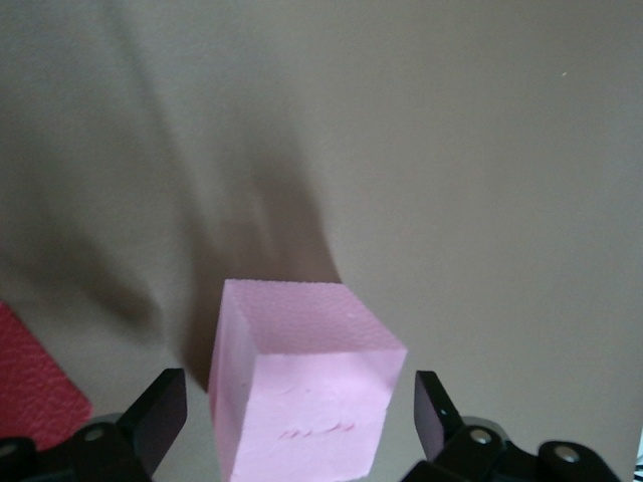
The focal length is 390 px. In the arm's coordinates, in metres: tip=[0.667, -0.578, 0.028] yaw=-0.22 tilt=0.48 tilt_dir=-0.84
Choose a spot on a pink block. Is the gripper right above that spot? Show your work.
Pink block: at (306, 364)
Spot straight below the gripper: (300, 392)
Offset right in the picture ≈ -0.005 m
Offset up in the picture ≈ 0.033 m
Picture right, in the arm's axes = (cos(yaw), sin(yaw)) = (cos(-0.22), sin(-0.22)) = (0.976, -0.218)
Picture up, in the arm's axes = (-sin(yaw), cos(yaw)) = (0.218, 0.976)
Move = offset right · picture right + offset up · picture up = -0.005 · (0.976, -0.218) + 0.033 · (0.218, 0.976) = (0.002, 0.033) m
Goal = tip + move = (0.667, -0.578) + (0.002, 0.033) = (0.669, -0.545) m
Distance to move = √(0.002² + 0.033²) = 0.033 m
Lined up (within 0.02 m)? 0.033 ≥ 0.02, so no
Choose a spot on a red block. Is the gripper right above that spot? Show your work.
Red block: at (45, 409)
Spot straight below the gripper: (300, 392)
Offset right in the picture ≈ -0.092 m
Offset up in the picture ≈ 0.015 m, ignoring height (the point only appears below the landing spot because of the viewpoint)
Picture right, in the arm's axes = (cos(yaw), sin(yaw)) = (cos(-0.22), sin(-0.22)) = (0.976, -0.218)
Picture up, in the arm's axes = (-sin(yaw), cos(yaw)) = (0.218, 0.976)
Move = offset right · picture right + offset up · picture up = -0.092 · (0.976, -0.218) + 0.015 · (0.218, 0.976) = (-0.087, 0.035) m
Goal = tip + move = (0.667, -0.578) + (-0.087, 0.035) = (0.580, -0.543) m
Distance to move = √((-0.087)² + 0.035²) = 0.094 m
Lined up (within 0.02 m)? 0.094 ≥ 0.02, so no
